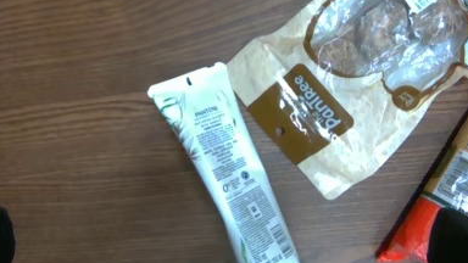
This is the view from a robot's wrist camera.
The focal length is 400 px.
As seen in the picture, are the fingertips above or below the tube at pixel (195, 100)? below
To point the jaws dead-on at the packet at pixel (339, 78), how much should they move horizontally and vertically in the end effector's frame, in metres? right: 0.105 m; down: 0.066 m
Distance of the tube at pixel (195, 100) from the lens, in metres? 0.344 m
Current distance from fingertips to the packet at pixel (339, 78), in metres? 0.265 m
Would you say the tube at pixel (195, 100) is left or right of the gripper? left
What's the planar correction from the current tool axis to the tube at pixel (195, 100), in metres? left: 0.017 m; down: 0.087 m
